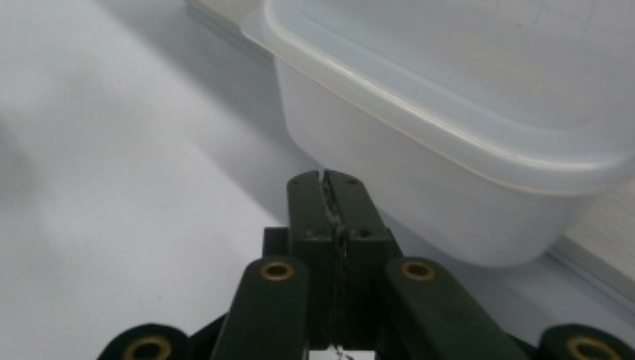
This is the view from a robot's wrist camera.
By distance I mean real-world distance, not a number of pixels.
The distance separating the spot at (553, 259) and the spot at (109, 113) is roughly twenty-three centimetres.
The spot at (235, 210) is at a depth of nineteen centimetres.
From the viewpoint of this photo, the spot at (553, 259) is seventeen centimetres away.
The real-world distance between the spot at (235, 210) and the spot at (341, 284) is approximately eleven centimetres.
The z-distance from the camera to the spot at (126, 300) is sixteen centimetres.
The spot at (341, 284) appears at a camera distance of eight centimetres.
Straight-line distance, the spot at (126, 300) to the spot at (223, 293): four centimetres.
Of the spot at (109, 113) and the spot at (223, 293), the one in front from the camera's view is the spot at (223, 293).
